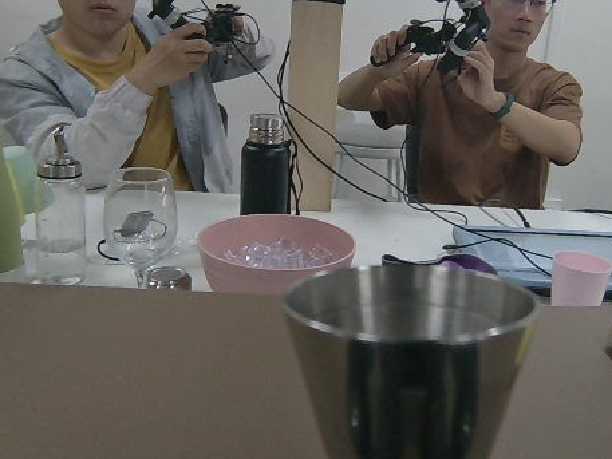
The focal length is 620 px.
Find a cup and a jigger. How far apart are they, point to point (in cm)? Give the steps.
Cup: at (580, 272), depth ≈ 79.4 cm
Jigger: at (410, 352), depth ≈ 16.4 cm
Difference in the image plane ≈ 28.6 cm
Depth difference = 79.4 - 16.4 = 63.0 cm
Total distance = √(difference in the image plane² + depth difference²) = √(28.6² + 63.0²) = 69.2 cm
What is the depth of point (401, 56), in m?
1.440
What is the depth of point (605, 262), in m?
0.833
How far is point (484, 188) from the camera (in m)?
1.643
